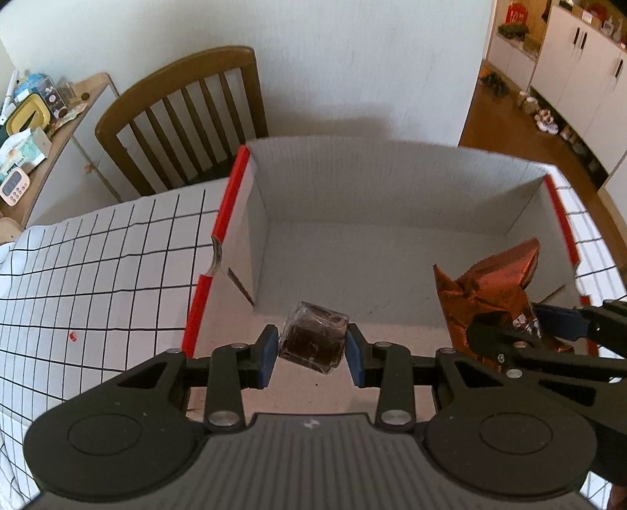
**Under 50 centimetres from the camera, the wooden chair at column 188, row 114?**
No.

**Under 15 centimetres from the camera, the checked cloth at column 98, row 275?**
No.

**Where along the depth axis is the spot at column 286, row 99, counting from the camera? A rough figure will do. Write numbers in words.**
Eighty-eight centimetres.

**From the spot at column 286, row 99, how far is the small red scrap at column 73, row 336? A rough figure will do. Write numbers in words.**
Ninety-one centimetres.

**distance from camera to the small red scrap at column 73, row 336? A rough figure will do. Write numbers in words.**
Twenty-six centimetres.

**What's the distance between the spot at column 388, row 206 and the spot at column 553, row 328? A rough figure will do. Write numbers in words.**
Nineteen centimetres.

**Tell me which of the spot at column 220, row 265 and the spot at column 388, row 206 sits nearer to the lens.**
The spot at column 220, row 265.

**Not the pixel distance, the real one: how far is the wooden chair at column 188, row 114 from the checked cloth at column 98, row 275? A rough figure will do. Write numbers in words.**
Fifty-seven centimetres.

